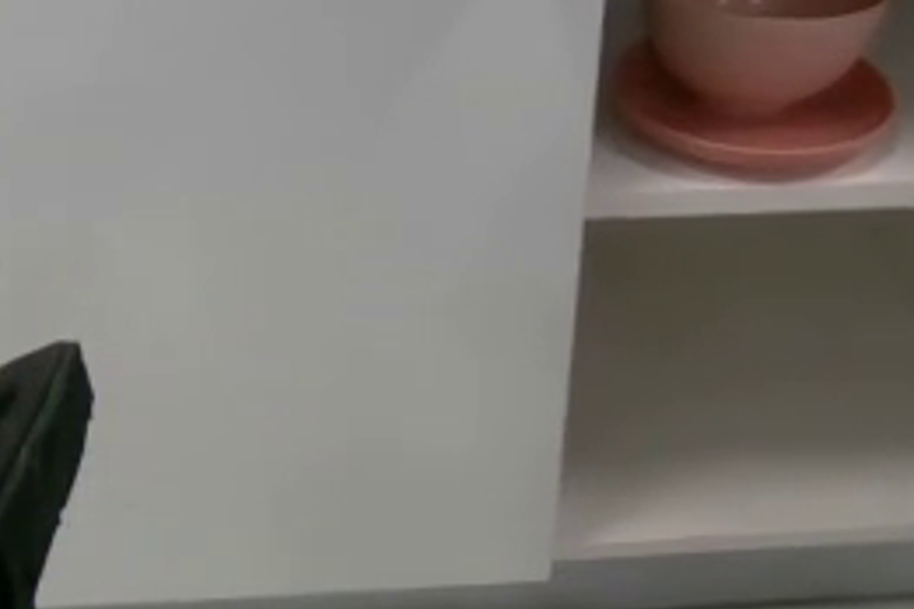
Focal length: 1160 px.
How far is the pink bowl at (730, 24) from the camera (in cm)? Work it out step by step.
Actual size ≈ 12.7 cm
Opposite edges: (649, 24), (877, 24)
Size in pixels = 877 - 649 = 228 px
Distance from the camera = focal length · actual size / size in pixels = 1160 · 12.7 / 228 = 64.6 cm
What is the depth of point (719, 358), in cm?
95.9
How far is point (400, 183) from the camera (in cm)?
60.8
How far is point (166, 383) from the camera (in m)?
0.675
